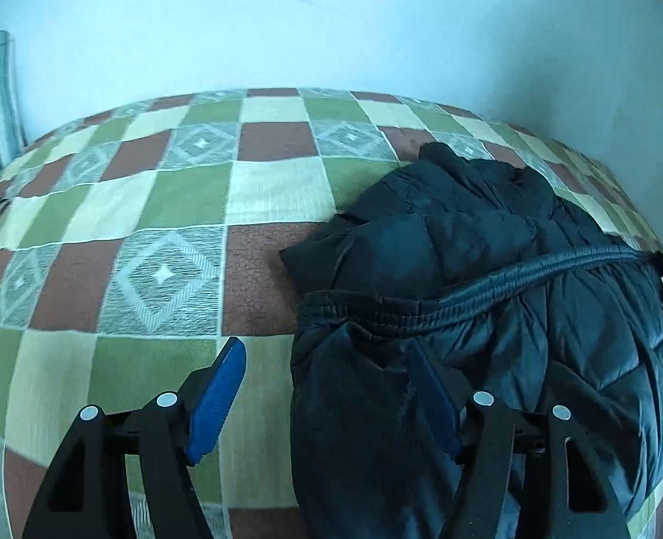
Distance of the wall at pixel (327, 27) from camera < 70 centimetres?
Yep.
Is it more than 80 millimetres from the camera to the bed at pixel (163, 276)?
Yep.
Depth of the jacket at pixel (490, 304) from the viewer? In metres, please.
0.17 metres or so.
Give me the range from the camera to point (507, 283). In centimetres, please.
About 17 centimetres.
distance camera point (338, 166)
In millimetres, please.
It's 323 millimetres away.
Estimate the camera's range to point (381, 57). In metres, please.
Looks like 0.47 metres.
